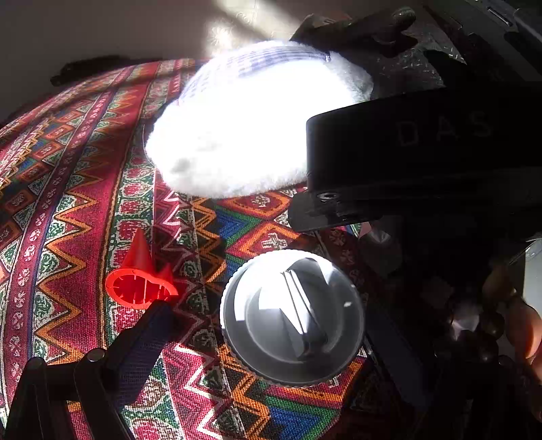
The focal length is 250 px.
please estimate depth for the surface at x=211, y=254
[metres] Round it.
Maybe 0.14 metres.
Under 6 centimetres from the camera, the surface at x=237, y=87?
No
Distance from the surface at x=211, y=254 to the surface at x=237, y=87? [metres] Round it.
Straight line: 0.09 metres.
